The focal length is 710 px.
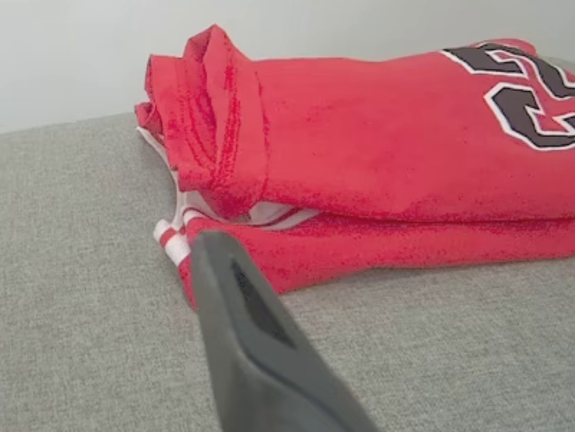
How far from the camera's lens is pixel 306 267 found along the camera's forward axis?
26.0 cm

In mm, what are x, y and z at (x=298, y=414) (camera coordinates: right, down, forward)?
(1, 21, 80)

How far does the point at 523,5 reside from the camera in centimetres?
62.2

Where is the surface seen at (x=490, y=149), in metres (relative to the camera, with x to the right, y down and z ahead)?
(0.073, -0.026, 0.298)

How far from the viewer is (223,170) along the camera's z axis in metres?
0.261

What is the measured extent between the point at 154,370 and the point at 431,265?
0.107 m

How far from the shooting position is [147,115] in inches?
13.28

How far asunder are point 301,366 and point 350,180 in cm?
19.3

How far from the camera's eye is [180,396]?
222 millimetres

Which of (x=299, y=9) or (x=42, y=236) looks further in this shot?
(x=299, y=9)

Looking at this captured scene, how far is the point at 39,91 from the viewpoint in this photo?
53.4cm

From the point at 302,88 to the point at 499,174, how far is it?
0.087m

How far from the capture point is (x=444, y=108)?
0.314m

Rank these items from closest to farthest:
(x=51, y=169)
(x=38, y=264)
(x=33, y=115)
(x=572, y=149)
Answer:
1. (x=38, y=264)
2. (x=572, y=149)
3. (x=51, y=169)
4. (x=33, y=115)

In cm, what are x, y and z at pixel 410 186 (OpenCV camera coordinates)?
(4.2, -1.1, 27.9)

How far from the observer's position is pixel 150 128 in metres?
0.326

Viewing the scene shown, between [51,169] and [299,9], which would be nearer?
[51,169]

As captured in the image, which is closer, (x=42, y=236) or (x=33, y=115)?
(x=42, y=236)

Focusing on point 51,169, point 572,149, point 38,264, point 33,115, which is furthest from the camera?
point 33,115

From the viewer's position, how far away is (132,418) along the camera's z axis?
0.703 ft

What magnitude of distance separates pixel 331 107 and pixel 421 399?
132mm

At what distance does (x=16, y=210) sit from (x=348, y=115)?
5.89 inches

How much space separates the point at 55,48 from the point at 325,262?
0.351 m
